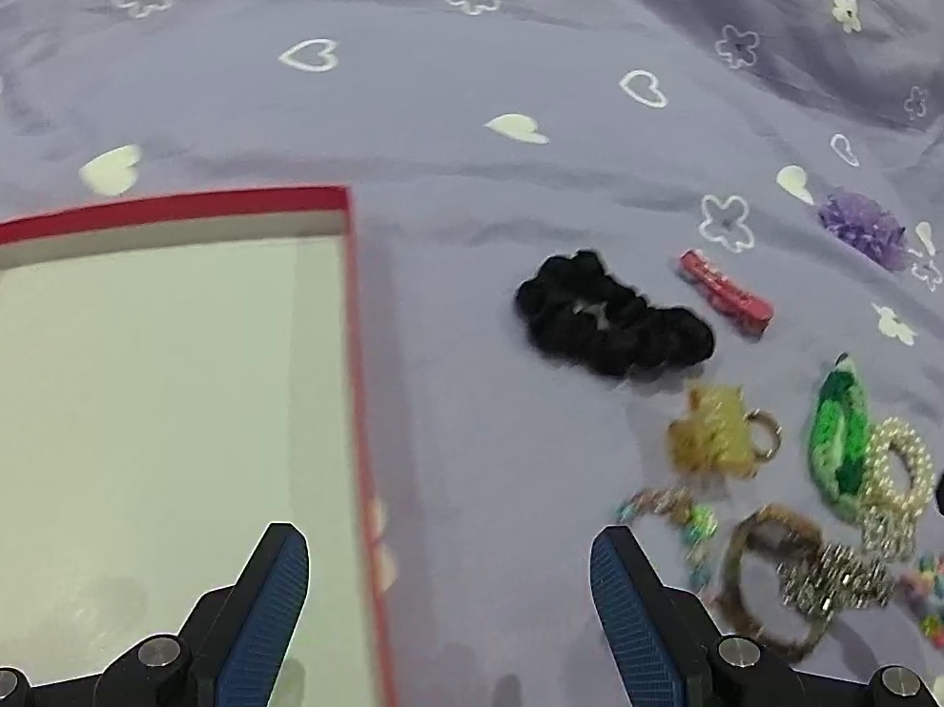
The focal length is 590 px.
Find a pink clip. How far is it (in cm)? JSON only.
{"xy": [738, 305], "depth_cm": 27.7}
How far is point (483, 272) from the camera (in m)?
0.274
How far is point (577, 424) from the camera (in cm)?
23.7
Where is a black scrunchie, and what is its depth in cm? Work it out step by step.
Pixel: (579, 313)
Endpoints: (530, 279), (677, 368)
Apparent span = √((677 − 530)² + (368 − 279)²) = 172 px
Physical span ≈ 7.8 cm
Depth = focal length × physical span ÷ apparent span = 590 × 7.8 ÷ 172 = 26.8 cm
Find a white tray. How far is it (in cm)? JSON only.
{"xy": [129, 386], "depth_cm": 21.7}
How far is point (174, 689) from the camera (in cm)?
6.8
